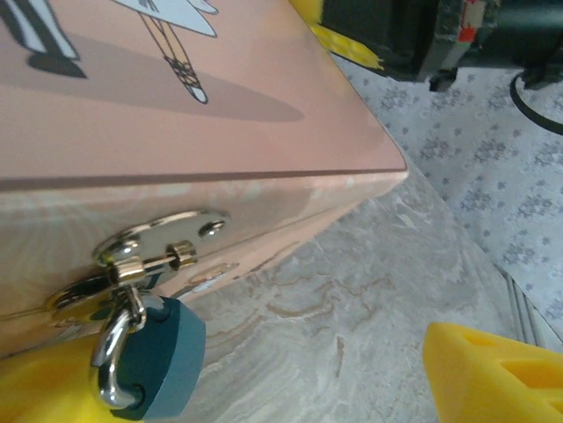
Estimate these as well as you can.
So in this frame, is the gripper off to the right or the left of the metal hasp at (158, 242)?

right

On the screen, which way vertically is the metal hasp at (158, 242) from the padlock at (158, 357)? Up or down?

up

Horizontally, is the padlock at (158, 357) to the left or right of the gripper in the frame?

left

